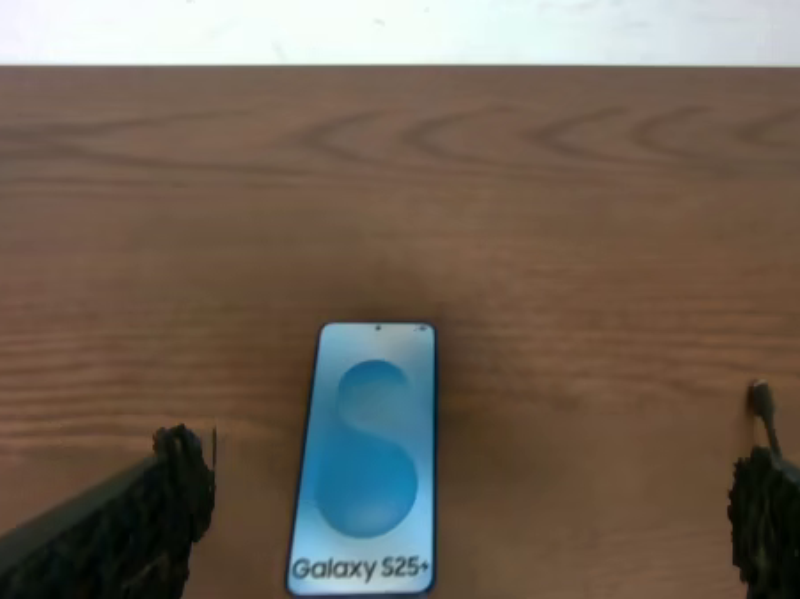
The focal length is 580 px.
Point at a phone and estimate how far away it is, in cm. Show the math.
Position in the image: (360, 544)
Endpoints: (302, 459), (433, 460)
Apparent size = sqrt((433 - 302)^2 + (460 - 459)^2) = 131 px
Actual size ≈ 7.2 cm
Distance = focal length * actual size / apparent size = 580 * 7.2 / 131 = 31.9 cm
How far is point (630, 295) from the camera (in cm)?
40.9
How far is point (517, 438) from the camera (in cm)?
34.3
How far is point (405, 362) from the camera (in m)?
0.353
